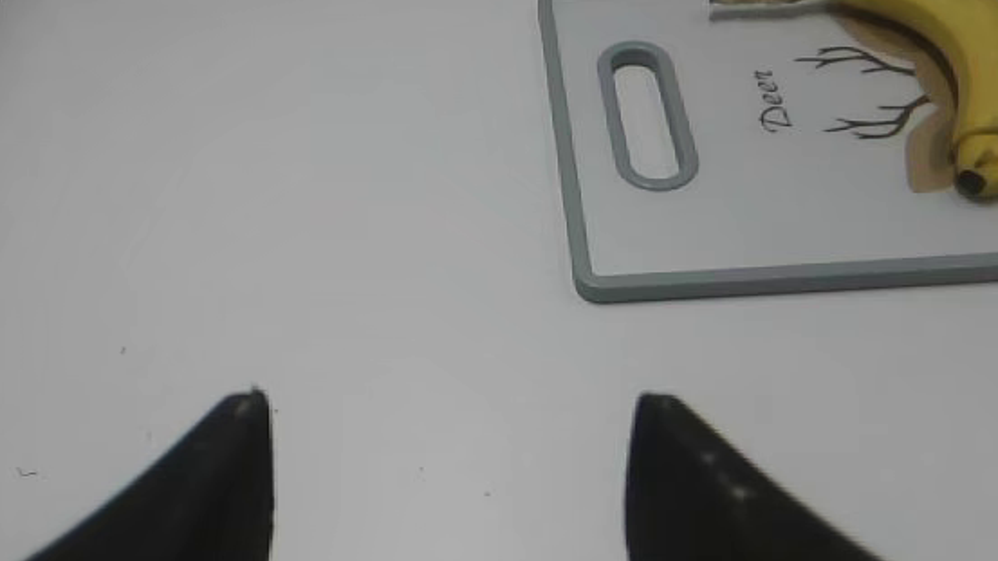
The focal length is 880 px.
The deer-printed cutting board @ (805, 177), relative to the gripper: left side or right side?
Easy: right.
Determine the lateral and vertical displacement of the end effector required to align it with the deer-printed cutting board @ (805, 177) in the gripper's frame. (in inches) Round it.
You'd move 7 inches right and 2 inches down.
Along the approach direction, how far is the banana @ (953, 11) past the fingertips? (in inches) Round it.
14 inches from the fingertips.
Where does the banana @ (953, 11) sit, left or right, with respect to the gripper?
My answer: right.
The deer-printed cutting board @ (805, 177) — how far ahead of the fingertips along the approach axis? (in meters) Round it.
0.31 meters in the pointing direction.
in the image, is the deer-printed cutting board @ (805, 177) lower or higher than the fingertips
In the image, the deer-printed cutting board @ (805, 177) appears higher than the fingertips.
